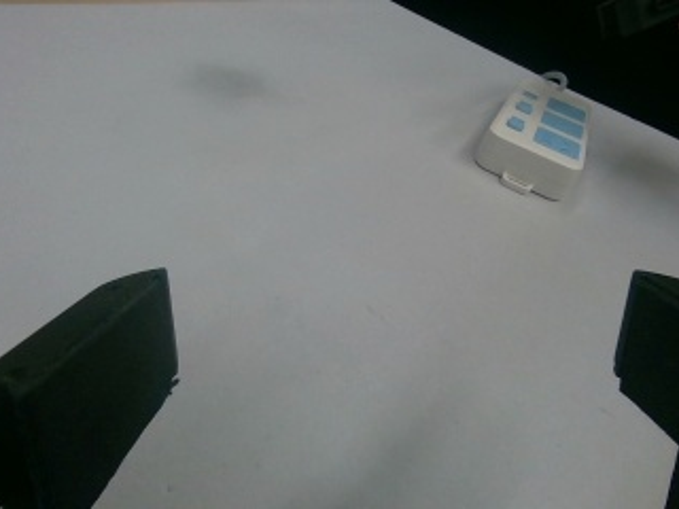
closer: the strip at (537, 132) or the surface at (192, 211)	surface at (192, 211)
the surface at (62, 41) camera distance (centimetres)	33.1
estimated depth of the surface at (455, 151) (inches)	13.8
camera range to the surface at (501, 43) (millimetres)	621
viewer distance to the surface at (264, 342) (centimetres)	18.6
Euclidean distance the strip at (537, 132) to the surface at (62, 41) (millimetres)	352
